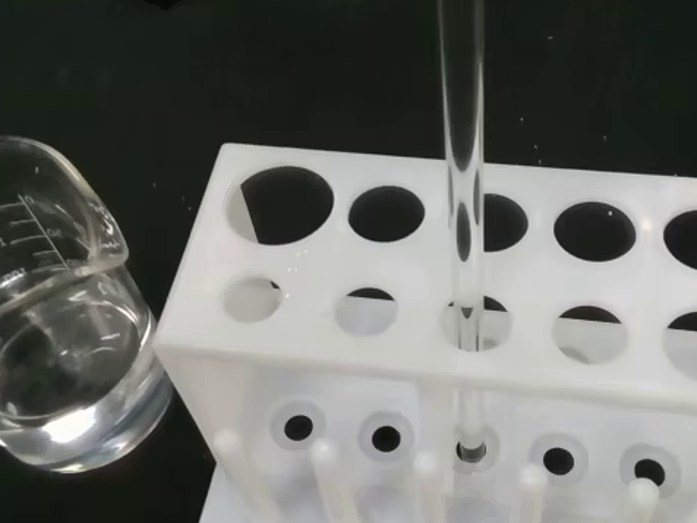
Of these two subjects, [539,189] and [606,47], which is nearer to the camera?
[539,189]

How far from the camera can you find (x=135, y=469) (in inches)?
12.05

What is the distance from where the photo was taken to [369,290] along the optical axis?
34.4 centimetres

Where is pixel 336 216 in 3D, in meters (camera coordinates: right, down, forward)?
(-0.003, -0.013, 0.249)

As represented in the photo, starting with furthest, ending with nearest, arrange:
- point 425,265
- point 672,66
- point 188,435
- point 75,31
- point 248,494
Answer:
point 75,31
point 672,66
point 188,435
point 248,494
point 425,265

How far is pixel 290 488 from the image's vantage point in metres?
0.291

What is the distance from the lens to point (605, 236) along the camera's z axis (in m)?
0.340

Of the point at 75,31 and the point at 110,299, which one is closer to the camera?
the point at 110,299

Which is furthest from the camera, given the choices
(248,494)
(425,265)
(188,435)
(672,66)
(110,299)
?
(672,66)

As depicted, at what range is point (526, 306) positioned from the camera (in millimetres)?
226

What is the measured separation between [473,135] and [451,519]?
0.146 m

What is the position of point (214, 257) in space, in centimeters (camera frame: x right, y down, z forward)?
(-3.6, -0.1, 24.5)

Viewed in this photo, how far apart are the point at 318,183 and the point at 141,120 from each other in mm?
158

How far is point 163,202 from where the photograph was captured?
0.372 meters

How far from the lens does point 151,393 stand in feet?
0.998

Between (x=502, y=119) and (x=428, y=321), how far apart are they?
17.8cm

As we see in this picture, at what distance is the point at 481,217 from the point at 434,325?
0.033 m

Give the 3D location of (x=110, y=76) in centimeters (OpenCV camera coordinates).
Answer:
(-10.9, -8.5, 41.8)

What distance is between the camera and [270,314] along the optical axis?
0.796 ft

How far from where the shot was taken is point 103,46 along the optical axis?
0.430 m

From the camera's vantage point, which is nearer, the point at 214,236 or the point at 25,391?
the point at 214,236

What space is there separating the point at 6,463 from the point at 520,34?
278 millimetres

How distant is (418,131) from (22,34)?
201 millimetres
